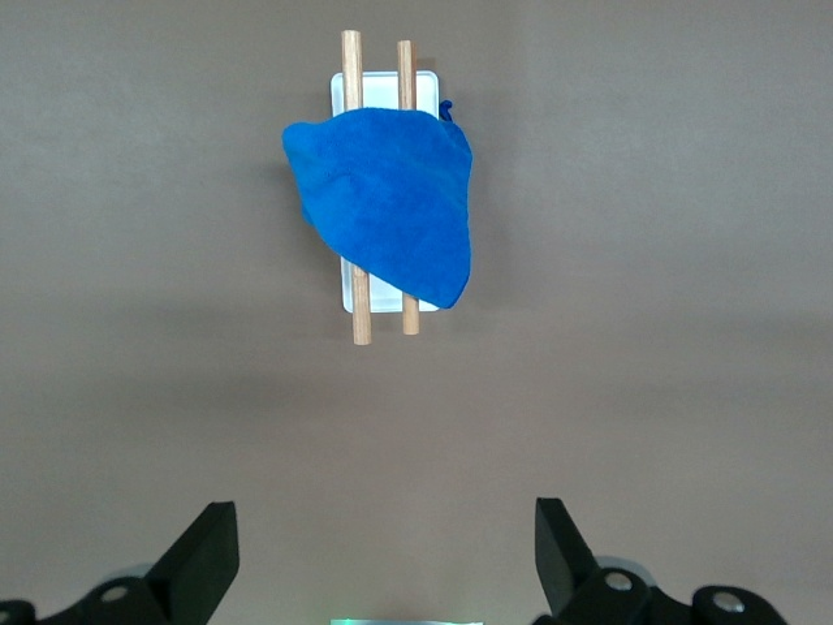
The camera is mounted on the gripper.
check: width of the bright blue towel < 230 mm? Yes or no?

yes

